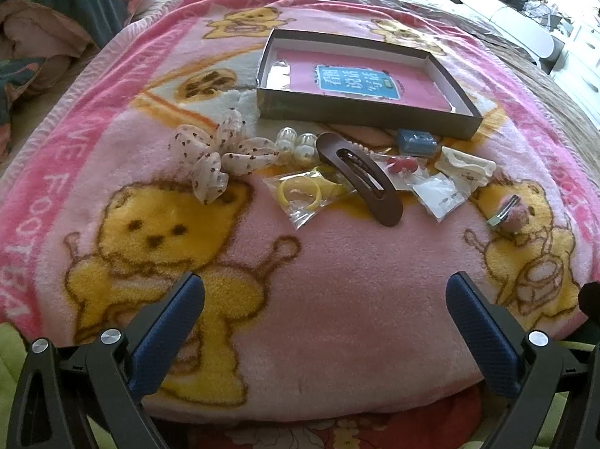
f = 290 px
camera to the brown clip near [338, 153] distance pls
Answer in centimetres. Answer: 27.6 centimetres
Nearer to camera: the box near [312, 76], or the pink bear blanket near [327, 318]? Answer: the pink bear blanket
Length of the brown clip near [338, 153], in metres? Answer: 0.110 metres
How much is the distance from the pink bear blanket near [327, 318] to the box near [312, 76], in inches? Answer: 13.7 inches
